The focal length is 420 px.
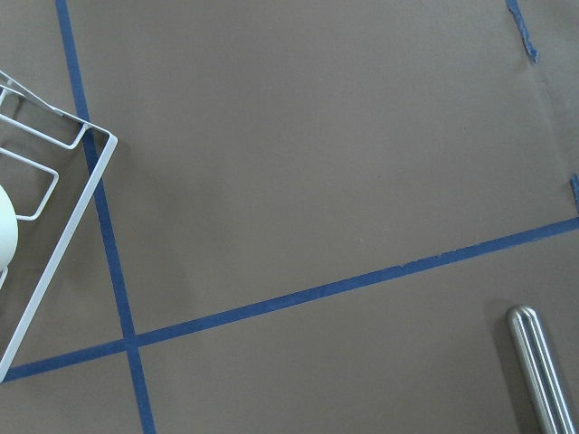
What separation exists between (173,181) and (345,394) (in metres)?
0.21

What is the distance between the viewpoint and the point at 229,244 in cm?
33.3

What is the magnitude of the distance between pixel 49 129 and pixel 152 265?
13.7 cm

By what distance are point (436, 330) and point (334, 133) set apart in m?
0.18

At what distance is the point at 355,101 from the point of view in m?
0.35

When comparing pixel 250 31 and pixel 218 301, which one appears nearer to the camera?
pixel 218 301

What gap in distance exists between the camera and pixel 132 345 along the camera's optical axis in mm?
323

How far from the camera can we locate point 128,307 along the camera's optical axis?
1.067 ft

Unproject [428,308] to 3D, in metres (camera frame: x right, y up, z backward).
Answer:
(0.110, -0.071, -0.336)

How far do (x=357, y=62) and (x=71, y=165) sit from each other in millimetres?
247

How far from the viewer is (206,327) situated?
1.072 feet

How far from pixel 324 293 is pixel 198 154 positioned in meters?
0.15

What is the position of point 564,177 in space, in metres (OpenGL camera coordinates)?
(0.231, 0.035, -0.352)

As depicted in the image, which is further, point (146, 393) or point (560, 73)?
point (560, 73)

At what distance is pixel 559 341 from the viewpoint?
13.33 inches

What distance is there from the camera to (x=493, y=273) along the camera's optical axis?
1.120 ft

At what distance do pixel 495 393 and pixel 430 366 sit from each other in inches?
2.22

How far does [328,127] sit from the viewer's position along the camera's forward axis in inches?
13.63

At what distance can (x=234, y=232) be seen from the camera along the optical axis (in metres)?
0.33

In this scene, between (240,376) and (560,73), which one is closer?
(240,376)

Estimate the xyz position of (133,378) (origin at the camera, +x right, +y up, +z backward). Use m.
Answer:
(-0.119, -0.121, -0.321)
